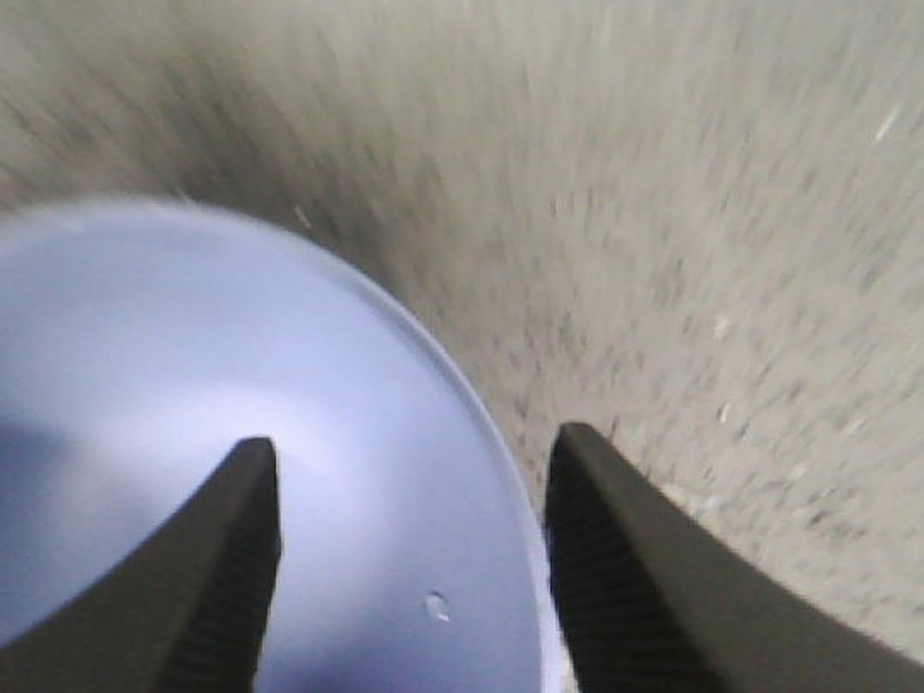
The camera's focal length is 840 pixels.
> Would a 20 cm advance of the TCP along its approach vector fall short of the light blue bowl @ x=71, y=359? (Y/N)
N
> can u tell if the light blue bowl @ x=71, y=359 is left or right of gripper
Left.
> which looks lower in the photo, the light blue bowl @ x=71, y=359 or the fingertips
The fingertips.
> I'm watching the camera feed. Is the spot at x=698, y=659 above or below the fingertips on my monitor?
Below.
